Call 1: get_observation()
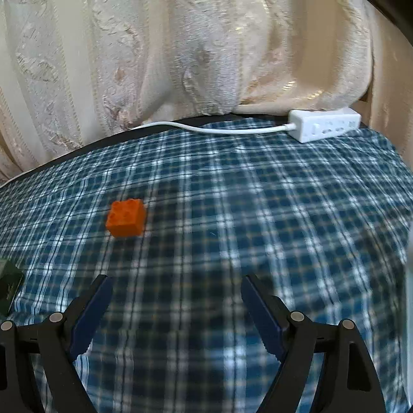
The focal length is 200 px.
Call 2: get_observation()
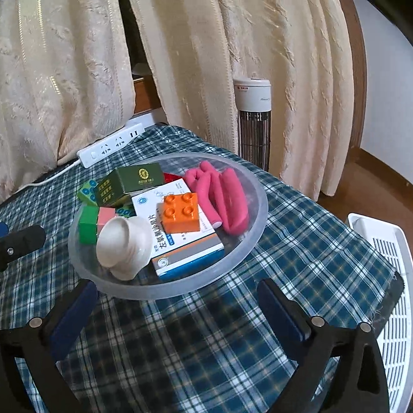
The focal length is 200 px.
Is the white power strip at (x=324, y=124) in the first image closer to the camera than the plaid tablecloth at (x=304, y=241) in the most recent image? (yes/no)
no
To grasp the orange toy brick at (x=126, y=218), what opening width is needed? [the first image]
about 40mm
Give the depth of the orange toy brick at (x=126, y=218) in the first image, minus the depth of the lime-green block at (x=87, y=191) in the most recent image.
-55mm
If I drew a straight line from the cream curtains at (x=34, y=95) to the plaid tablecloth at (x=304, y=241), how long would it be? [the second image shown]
about 589mm
